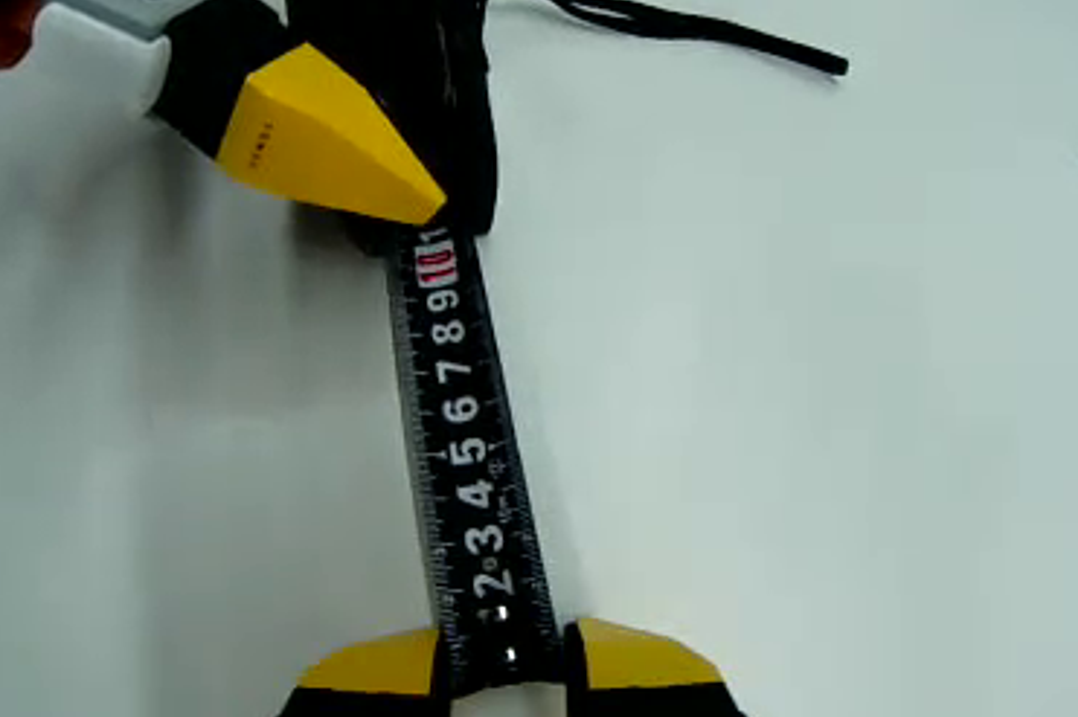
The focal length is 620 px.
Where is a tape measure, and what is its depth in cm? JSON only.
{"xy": [489, 590], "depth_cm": 11.1}
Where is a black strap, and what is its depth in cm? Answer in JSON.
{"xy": [611, 13], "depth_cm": 21.0}
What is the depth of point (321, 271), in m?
0.17
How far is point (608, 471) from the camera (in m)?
0.14
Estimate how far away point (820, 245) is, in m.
0.16
